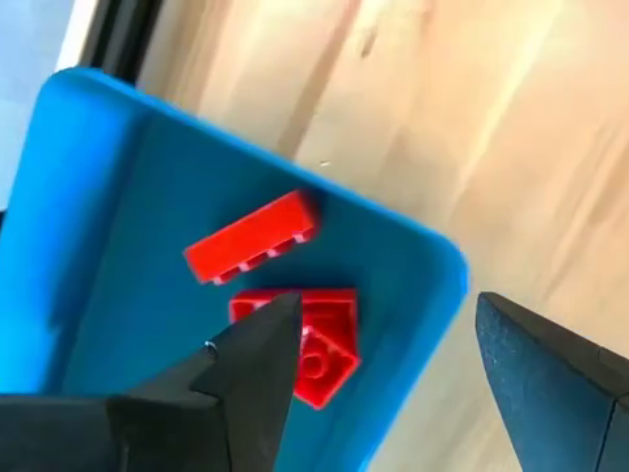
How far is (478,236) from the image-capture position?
0.22 meters

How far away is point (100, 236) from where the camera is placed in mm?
254

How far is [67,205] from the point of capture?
22.0cm

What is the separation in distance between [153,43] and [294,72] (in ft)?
0.26

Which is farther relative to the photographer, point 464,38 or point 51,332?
point 51,332

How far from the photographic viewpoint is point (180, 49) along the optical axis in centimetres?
23.4

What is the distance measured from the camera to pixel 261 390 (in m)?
0.07

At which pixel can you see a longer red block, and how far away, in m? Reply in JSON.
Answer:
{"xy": [250, 239], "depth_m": 0.208}

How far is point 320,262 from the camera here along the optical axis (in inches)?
9.36

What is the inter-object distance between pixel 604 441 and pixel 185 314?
234mm

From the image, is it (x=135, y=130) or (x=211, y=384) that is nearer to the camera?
(x=211, y=384)

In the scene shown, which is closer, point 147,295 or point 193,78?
point 193,78

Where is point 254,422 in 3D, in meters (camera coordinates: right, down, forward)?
(-0.009, 0.030, 0.069)

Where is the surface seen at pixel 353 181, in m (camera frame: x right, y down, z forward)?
(0.021, -0.029, 0.228)

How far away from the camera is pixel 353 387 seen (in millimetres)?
247

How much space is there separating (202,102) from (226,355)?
0.20 meters

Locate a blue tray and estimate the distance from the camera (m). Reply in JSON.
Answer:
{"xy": [80, 224], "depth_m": 0.236}

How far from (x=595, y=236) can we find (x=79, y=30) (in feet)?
0.93

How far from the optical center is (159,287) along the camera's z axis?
0.26 metres
